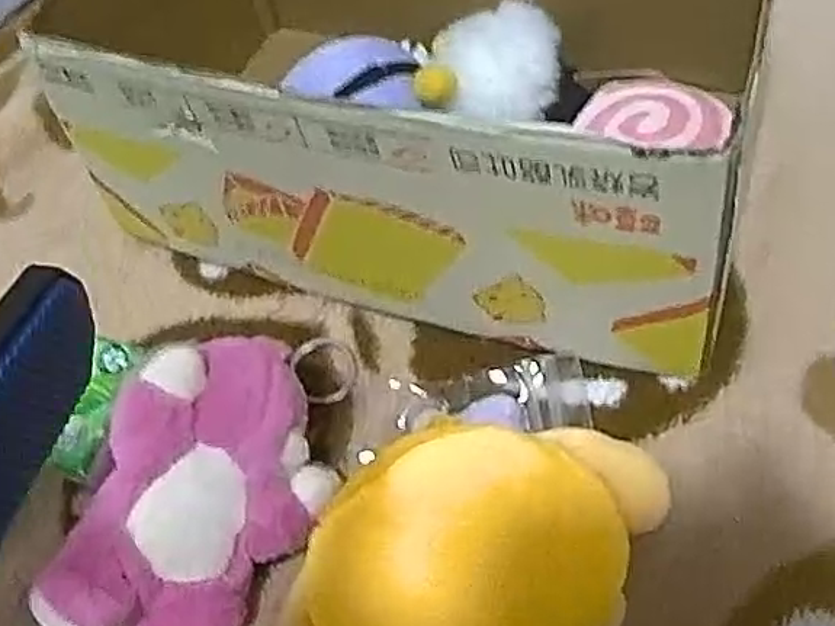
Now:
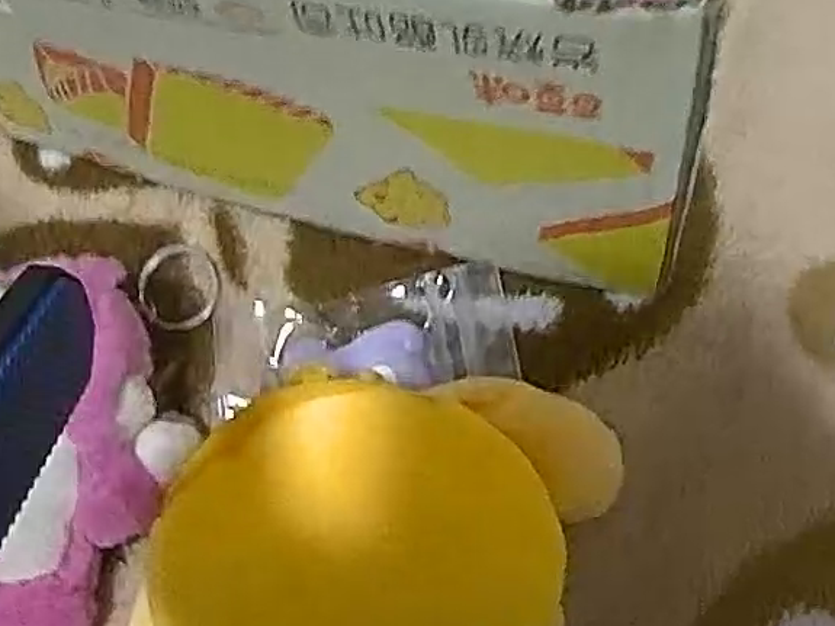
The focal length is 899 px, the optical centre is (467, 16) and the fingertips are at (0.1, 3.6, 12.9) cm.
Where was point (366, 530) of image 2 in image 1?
[475, 527]
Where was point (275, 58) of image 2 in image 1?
[430, 190]
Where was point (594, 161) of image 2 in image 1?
[655, 266]
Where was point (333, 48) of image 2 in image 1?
[476, 183]
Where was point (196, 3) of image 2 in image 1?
[377, 148]
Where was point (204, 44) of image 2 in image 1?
[375, 178]
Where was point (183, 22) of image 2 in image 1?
[363, 162]
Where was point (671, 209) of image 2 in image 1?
[709, 304]
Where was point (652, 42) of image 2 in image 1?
[695, 178]
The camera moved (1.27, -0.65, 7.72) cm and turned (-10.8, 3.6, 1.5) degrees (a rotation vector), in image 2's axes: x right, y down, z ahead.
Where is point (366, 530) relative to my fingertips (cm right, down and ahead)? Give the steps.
Same point in image 1: (475, 527)
Lens distortion: noticeable, but triangulation still works here
Corrected for the turn = (475, 527) rotated by (10.8, -3.6, -1.5) degrees = (430, 323)
Disparity in y = 323 - 530 = -207 px
Pixels from centre = 323 - 16 = 307 px
Depth = (focal length * move down - pixels from centre * move ahead) / disparity = (899 * (-0.65) - 307 * 7.72) / (-207) = (-584.35 - 2370.04) / (-207) = -2954.39 / (-207) = 14.3 cm
Right of the camera ~ -1.8 cm
Down from the camera ~ 9.3 cm
Offset = (right, down, depth) - fingertips = (-1.8, 9.3, 14.3) - (0.1, 3.6, 12.9) = (-1.9, 5.7, 1.4) cm
Is that point where the fingertips would close? no
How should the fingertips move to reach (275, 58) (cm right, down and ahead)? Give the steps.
Same point in image 1: (430, 190)
Lens distortion: small
Corrected for the turn = (430, 190) rotated by (10.8, -3.6, -1.5) degrees = (377, 20)
Disparity in x = 377 - 275 = 102 px
Pixels from centre = 377 - 467 = -90 px
Depth = (focal length * move right - pixels from centre * move ahead) / disparity = (899 * 1.27 - (-90) * 7.72) / 102 = (1141.73 - (-694.8)) / 102 = 1836.53 / 102 = 18.0 cm
Right of the camera = (x - centre x) * depth / focal length = (275 - 467) * 18.0 / 899 = -3.8 cm
Down from the camera = (y - centre y) * depth / focal length = (58 - 16) * 18.0 / 899 = 0.8 cm
Offset = (right, down, depth) - fingertips = (-3.8, 0.8, 18.0) - (0.1, 3.6, 12.9) = (-3.9, -2.8, 5.1) cm
Is that point where the fingertips would close? no
